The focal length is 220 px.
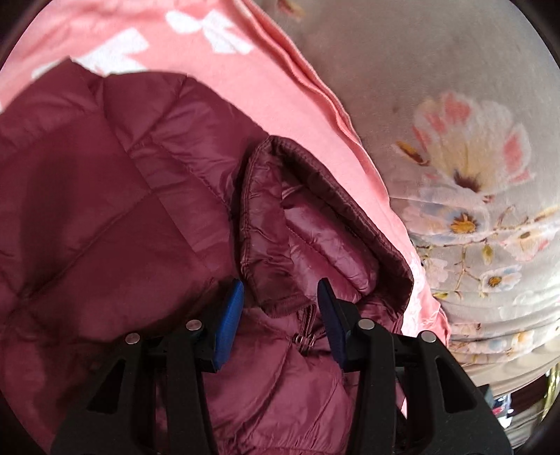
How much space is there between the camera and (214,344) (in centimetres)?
6.8

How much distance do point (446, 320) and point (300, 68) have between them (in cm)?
83.2

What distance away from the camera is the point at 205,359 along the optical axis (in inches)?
2.40

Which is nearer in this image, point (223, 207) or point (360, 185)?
point (223, 207)

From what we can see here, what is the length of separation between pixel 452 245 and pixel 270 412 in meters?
0.520

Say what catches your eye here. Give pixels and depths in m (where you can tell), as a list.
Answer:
- pink blanket [217, 77]: 0.147 m
- maroon puffer jacket [104, 217]
- floral bedcover [455, 139]: 0.201 m

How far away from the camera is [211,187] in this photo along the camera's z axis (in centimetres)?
12.2

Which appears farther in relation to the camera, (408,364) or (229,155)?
(229,155)

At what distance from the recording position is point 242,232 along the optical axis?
12.2cm

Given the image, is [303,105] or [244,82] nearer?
[244,82]

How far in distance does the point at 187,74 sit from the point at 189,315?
172 mm

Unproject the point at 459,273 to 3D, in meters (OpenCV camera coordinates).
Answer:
(0.493, 0.126, 0.427)

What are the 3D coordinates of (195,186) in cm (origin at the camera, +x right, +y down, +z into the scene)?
(-4.8, -2.3, 11.4)

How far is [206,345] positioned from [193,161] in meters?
0.097

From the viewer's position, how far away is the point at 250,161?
12.9cm

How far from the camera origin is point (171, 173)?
105 millimetres

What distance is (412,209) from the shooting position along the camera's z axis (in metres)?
0.363

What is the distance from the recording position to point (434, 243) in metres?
0.418
